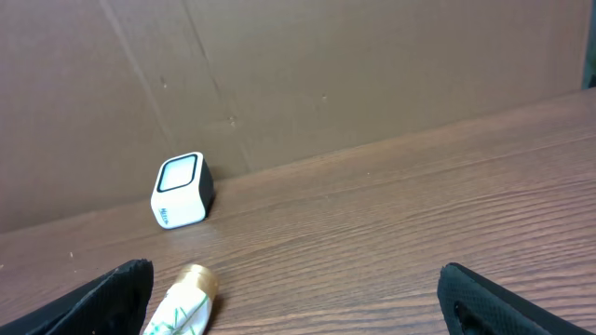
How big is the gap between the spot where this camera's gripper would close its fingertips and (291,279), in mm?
269

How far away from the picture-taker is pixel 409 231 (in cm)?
36.3

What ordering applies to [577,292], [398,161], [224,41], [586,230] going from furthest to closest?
[224,41] → [398,161] → [586,230] → [577,292]

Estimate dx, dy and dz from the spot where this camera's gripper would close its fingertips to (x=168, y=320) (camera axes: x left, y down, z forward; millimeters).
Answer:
(118, 108, 183)

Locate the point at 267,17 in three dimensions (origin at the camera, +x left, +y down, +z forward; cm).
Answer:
(4.9, -26.6, 53.6)

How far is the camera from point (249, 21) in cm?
54.0

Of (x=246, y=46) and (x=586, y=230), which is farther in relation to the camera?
(x=246, y=46)

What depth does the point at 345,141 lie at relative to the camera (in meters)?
0.631

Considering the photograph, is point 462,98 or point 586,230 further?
point 462,98

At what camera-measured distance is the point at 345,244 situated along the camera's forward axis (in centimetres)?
37.4

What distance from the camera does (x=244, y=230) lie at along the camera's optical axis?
464mm

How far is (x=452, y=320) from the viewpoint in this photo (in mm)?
87

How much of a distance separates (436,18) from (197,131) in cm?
50.2

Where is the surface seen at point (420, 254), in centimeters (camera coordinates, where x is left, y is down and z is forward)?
(-13.6, 9.6, 32.6)

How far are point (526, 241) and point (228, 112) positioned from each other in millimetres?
517

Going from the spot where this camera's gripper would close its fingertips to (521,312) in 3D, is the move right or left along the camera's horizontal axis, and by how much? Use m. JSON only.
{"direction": "right", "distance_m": 0.047}

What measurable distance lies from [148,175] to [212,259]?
1.182 feet

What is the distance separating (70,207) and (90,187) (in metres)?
0.091

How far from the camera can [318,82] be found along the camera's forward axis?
582mm

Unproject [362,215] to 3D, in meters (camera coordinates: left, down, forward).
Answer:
(-0.093, 0.068, 0.416)

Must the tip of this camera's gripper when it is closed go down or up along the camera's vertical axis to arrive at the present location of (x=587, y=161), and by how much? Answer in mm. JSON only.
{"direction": "up", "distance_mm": 41}

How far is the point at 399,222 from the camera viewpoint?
381 millimetres

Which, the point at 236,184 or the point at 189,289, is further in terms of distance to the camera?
the point at 236,184

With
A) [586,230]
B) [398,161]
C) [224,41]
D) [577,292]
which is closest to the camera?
[577,292]

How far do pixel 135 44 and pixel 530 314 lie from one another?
2.178 feet

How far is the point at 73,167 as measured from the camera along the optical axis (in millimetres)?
688
